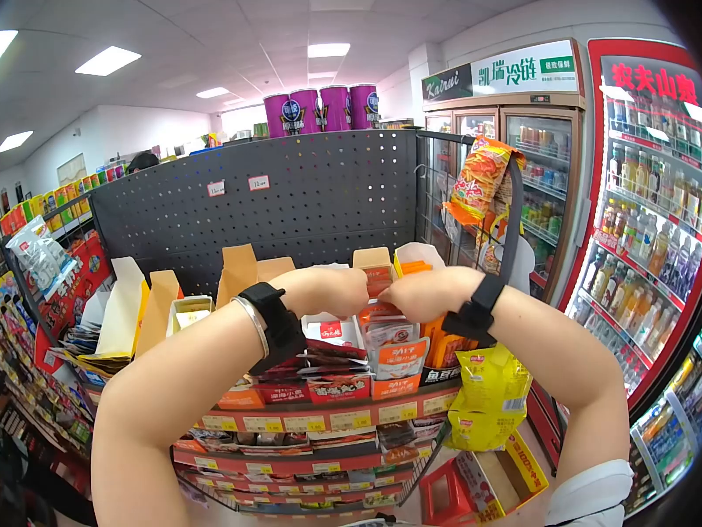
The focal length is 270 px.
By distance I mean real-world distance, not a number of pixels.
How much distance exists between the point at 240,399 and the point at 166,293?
0.258 metres

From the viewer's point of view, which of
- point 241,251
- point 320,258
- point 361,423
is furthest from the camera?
point 320,258

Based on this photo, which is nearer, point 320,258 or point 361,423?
point 361,423

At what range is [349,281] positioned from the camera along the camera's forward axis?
0.884ft

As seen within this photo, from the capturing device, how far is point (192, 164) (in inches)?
16.63

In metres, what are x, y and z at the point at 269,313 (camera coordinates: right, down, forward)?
(-0.064, 0.040, 0.205)

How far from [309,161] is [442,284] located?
12.94 inches

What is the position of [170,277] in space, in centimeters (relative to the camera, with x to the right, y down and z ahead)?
(-33.6, 2.6, 42.0)

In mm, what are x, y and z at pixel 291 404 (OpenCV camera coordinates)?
(-85, 209, 354)

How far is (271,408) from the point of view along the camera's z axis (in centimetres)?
34.8

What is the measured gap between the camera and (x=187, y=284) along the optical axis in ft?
1.785

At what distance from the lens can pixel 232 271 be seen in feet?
1.545

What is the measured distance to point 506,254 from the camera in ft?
0.908

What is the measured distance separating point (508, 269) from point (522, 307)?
8.5 cm

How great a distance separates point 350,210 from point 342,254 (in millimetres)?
94

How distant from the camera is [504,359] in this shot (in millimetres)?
297

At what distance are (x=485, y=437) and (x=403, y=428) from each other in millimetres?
191

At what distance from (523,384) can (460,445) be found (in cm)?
16.4

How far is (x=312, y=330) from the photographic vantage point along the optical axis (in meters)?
0.463

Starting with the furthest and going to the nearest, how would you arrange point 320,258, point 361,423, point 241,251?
point 320,258 > point 241,251 > point 361,423

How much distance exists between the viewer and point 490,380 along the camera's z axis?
30.1 centimetres

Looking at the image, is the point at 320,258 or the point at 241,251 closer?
the point at 241,251
